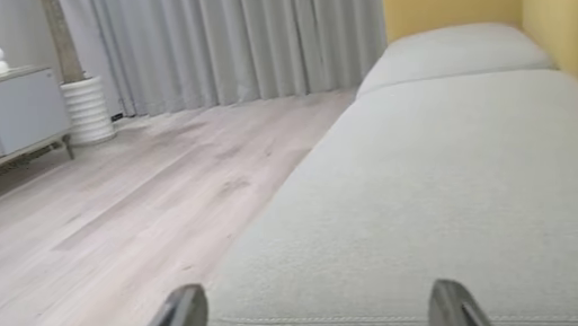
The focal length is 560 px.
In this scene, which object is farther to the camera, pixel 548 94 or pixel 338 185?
pixel 548 94

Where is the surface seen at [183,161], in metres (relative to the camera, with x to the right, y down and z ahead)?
(-0.477, 0.002, 2.568)

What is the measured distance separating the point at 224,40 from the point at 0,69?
4.448 ft

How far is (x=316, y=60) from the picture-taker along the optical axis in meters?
3.640

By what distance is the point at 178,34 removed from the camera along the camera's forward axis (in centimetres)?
381.0

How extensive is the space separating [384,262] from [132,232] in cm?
140.1

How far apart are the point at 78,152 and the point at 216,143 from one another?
91.4cm

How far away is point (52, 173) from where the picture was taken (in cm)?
286.8

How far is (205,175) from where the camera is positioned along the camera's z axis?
2.285m

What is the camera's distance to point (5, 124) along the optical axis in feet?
8.630

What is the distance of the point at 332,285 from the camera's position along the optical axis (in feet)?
1.775

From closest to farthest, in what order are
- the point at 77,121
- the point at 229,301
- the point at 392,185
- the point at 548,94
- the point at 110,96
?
the point at 229,301, the point at 392,185, the point at 548,94, the point at 77,121, the point at 110,96

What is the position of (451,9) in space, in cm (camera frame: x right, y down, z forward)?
(71.9, -66.7, 257.2)

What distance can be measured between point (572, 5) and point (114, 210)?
160.5cm

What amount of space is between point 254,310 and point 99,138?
9.886 ft

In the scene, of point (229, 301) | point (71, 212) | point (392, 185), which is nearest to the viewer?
point (229, 301)

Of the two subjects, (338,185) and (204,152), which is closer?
(338,185)

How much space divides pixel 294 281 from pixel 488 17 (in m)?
2.256

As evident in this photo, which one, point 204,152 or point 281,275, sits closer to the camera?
point 281,275

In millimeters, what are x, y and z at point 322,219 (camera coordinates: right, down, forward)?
(41, 69, 674)

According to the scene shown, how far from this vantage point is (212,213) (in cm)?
184.1

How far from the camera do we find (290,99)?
3.528 meters

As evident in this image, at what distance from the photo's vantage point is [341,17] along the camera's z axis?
3524mm
